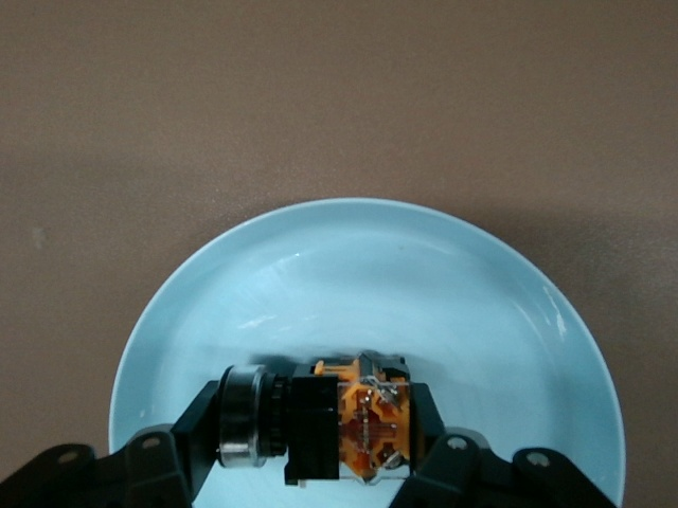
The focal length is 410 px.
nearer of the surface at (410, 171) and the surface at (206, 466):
the surface at (206, 466)
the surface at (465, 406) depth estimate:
6.2 inches
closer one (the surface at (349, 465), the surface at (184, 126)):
the surface at (349, 465)
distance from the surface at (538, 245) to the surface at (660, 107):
2.6 inches
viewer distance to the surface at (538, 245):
6.1 inches
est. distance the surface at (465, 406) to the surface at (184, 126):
6.2 inches
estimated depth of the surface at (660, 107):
5.9 inches
